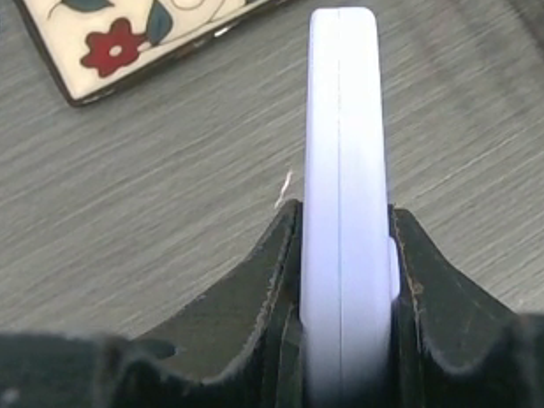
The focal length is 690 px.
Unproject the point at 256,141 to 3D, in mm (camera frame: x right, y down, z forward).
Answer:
(-9, -37, 413)

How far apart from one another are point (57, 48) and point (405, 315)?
384 millimetres

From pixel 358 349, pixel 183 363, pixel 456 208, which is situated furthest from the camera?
pixel 456 208

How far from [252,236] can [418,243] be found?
0.29 meters

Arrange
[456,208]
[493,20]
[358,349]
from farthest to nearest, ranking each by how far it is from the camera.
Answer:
1. [493,20]
2. [456,208]
3. [358,349]

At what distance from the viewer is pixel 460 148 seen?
0.39 metres

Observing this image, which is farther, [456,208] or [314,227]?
[456,208]

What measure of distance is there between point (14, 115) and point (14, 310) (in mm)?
119

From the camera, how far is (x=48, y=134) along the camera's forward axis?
17.09 inches

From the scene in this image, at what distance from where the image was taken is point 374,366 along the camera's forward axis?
9.9cm

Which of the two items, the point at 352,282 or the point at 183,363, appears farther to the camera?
the point at 352,282

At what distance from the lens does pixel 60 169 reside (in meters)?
0.43

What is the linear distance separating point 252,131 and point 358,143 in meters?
0.31

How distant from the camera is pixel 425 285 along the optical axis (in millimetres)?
96

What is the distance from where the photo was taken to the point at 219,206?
406 mm

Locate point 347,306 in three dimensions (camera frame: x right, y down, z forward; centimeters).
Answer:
(1.1, 1.5, 10.1)

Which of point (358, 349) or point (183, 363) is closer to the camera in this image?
point (183, 363)

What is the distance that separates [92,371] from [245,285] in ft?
0.21

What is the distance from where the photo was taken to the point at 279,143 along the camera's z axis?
0.41m

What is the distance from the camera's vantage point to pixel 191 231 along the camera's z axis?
1.326 feet

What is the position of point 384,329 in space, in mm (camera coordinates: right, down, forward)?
(16, 18, 99)

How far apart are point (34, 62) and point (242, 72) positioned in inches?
5.24

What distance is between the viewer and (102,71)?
421mm
